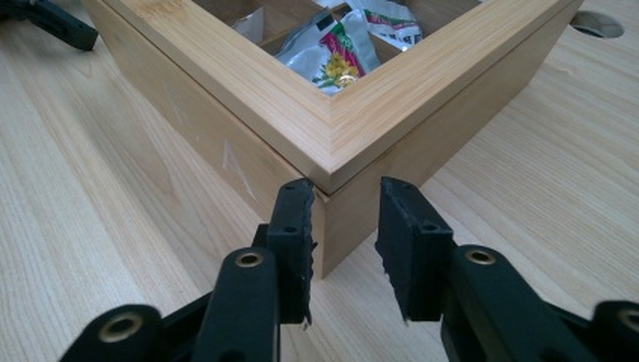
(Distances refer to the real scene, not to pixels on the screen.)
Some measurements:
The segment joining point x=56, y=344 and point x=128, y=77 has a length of 0.18 m.
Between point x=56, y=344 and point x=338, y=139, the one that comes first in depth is point x=338, y=139.
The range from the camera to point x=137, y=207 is 0.19 m.
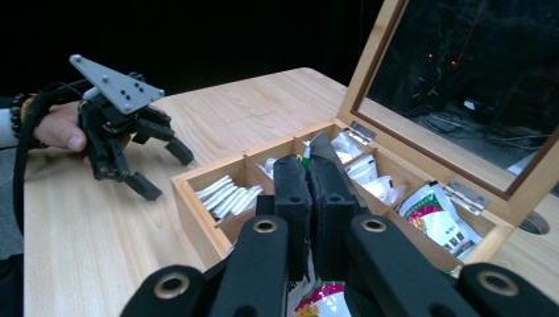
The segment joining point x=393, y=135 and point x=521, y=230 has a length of 0.20 m.
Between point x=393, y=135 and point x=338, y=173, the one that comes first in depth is point x=338, y=173.
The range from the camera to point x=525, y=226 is 0.35 m.
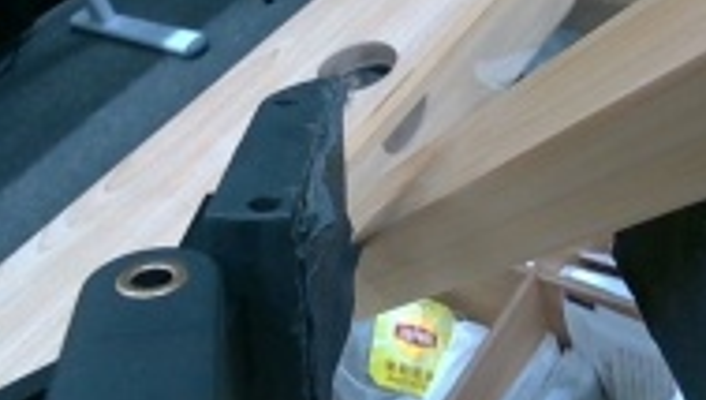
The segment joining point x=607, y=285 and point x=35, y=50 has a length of 2.18 m.
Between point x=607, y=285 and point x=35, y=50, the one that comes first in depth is point x=607, y=285.
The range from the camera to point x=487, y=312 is 0.26 m.
